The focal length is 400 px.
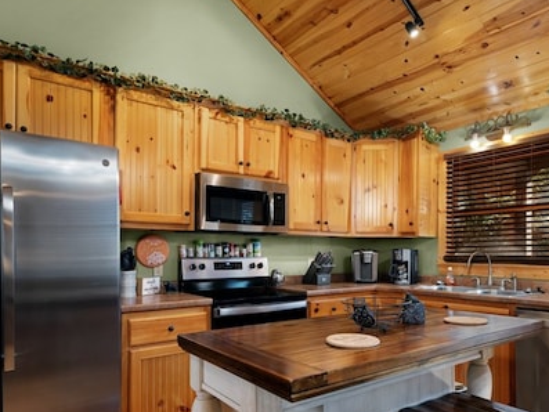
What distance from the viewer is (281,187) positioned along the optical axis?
3.51m

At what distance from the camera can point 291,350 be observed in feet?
4.21

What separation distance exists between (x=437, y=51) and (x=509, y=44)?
525mm

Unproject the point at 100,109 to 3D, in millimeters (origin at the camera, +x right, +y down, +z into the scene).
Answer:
(-1133, -620, 2818)

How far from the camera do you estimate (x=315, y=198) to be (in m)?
3.75

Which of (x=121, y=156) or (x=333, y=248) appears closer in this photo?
(x=121, y=156)

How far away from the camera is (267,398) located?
1147mm

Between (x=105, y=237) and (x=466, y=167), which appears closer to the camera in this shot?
(x=105, y=237)

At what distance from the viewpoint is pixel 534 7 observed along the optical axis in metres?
2.60

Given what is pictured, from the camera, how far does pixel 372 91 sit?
3.93 m

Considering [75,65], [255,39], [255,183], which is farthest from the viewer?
[255,39]

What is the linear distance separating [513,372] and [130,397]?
2.50 meters

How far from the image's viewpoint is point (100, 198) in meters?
2.31

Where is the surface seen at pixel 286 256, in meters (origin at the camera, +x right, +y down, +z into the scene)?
(0.13, 0.50, 3.88)

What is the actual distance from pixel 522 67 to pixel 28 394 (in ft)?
12.4

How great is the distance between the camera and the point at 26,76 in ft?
8.54

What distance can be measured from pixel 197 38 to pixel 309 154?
1.37 meters

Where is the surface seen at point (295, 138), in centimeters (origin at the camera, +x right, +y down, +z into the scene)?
(20, -59, 368)

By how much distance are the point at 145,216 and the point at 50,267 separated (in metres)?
0.85

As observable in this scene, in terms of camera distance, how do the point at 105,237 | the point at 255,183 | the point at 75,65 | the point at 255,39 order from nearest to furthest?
the point at 105,237, the point at 75,65, the point at 255,183, the point at 255,39

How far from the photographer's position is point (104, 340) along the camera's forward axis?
2.23 m

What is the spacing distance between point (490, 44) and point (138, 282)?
10.3 ft

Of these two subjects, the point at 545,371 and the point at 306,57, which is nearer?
the point at 545,371
